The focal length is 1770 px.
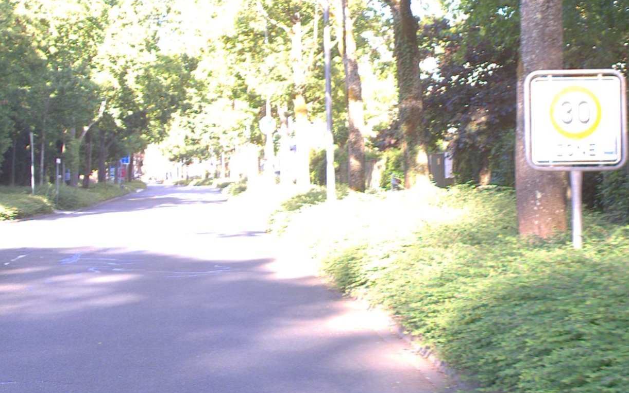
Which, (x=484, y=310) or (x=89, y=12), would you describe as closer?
(x=484, y=310)

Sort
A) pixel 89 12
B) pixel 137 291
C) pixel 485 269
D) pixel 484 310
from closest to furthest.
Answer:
pixel 484 310, pixel 485 269, pixel 137 291, pixel 89 12

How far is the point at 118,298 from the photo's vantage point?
21411 millimetres

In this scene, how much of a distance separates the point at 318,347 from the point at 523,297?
4.55 metres

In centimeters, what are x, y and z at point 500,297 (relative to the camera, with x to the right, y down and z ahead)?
(121, 65, 1155)

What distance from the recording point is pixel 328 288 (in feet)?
76.8

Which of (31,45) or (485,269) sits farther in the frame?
(31,45)

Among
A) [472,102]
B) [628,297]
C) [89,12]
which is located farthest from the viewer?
[89,12]

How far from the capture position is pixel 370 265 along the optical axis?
20.7 metres

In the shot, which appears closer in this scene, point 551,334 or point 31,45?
point 551,334

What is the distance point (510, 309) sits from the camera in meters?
11.4

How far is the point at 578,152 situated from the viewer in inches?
487

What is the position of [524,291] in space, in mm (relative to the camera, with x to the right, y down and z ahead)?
(1392, 628, 11711)

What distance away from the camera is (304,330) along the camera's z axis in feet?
56.3

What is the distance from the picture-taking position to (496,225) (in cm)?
1935

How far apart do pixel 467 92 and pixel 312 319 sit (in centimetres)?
2901

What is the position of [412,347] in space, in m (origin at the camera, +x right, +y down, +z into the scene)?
(0.86, 1.32, 15.48)

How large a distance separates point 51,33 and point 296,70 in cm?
844

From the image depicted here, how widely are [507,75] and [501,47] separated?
4.27 meters

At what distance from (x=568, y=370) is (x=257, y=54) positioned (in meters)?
64.4

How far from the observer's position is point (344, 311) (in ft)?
64.5

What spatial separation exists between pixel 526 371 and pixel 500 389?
1307 millimetres

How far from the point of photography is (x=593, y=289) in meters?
9.99
